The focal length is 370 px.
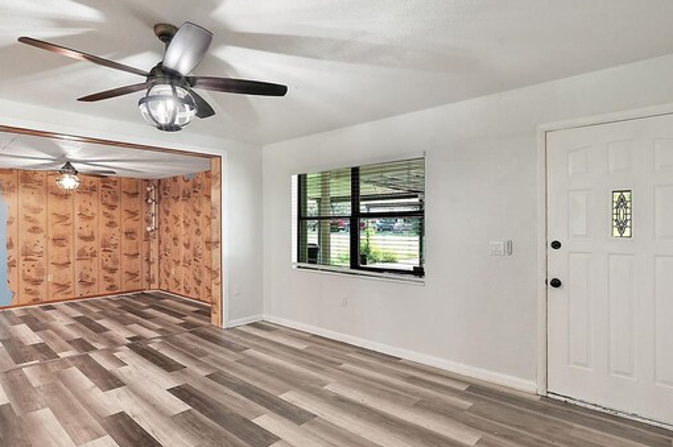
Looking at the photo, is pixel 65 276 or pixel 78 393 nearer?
pixel 78 393

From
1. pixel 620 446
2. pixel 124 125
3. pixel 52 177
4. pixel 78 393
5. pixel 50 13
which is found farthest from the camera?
pixel 52 177

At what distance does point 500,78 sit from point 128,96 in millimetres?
3238

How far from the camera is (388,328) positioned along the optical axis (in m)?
4.12

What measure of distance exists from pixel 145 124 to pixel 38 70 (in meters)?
1.58

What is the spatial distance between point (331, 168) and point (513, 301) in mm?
2521

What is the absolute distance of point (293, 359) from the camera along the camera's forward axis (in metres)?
3.89

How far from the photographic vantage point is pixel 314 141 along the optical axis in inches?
193

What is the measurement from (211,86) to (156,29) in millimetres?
431

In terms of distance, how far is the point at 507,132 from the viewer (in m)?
3.38

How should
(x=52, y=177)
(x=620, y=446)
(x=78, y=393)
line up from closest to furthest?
(x=620, y=446) < (x=78, y=393) < (x=52, y=177)

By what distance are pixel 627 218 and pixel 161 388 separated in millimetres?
3968

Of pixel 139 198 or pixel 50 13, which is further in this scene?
pixel 139 198

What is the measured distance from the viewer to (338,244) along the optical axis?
185 inches

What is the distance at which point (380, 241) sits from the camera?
4283 mm

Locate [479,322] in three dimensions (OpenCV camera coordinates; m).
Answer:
(1.31, 0.91, 3.49)

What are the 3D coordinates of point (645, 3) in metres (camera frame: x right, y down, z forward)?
(1.65, -1.18, 2.08)

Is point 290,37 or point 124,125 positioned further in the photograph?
point 124,125

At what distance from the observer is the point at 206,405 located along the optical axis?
2.86 m

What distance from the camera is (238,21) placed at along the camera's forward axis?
2.11m

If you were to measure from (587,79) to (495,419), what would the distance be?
269 centimetres

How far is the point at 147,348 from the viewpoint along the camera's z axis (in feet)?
13.7

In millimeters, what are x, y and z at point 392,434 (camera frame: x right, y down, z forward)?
(369, 1423, 2526)
